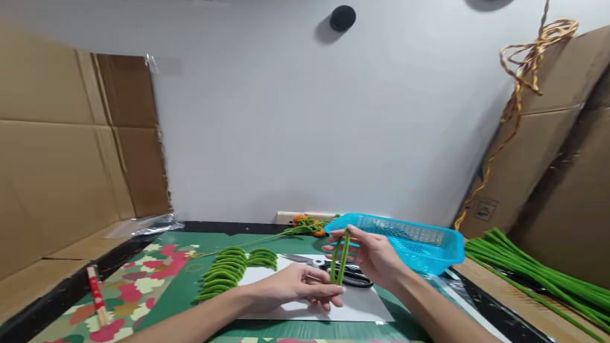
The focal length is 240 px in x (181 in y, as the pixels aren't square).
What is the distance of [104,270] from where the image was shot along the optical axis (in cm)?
38.7

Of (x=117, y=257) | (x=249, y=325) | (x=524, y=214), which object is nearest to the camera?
(x=249, y=325)

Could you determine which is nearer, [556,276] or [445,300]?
[445,300]

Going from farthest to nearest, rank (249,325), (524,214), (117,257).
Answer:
1. (524,214)
2. (117,257)
3. (249,325)

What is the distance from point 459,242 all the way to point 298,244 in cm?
35.9

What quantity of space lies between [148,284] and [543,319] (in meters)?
0.65

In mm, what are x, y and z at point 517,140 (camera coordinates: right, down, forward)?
(477, -84, 616)

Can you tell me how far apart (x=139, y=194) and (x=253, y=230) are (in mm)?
362

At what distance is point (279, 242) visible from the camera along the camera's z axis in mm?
571

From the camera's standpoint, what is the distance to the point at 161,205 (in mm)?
672

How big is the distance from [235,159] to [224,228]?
263 mm

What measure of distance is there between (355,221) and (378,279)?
1.103 ft

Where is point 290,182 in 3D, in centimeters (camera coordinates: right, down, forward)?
(-4.7, 4.8, 70.5)

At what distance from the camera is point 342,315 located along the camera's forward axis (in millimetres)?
323

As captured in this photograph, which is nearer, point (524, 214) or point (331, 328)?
point (331, 328)

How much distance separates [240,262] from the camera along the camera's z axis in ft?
1.42

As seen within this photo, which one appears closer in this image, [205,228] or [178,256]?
[178,256]

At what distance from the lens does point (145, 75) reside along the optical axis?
591 mm

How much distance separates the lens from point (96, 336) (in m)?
0.24

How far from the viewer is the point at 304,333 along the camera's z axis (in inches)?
11.05

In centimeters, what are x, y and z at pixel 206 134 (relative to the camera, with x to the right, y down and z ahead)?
(-26.6, -12.8, 65.0)

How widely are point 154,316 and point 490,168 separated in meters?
0.83

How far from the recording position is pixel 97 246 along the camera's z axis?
46.9 centimetres
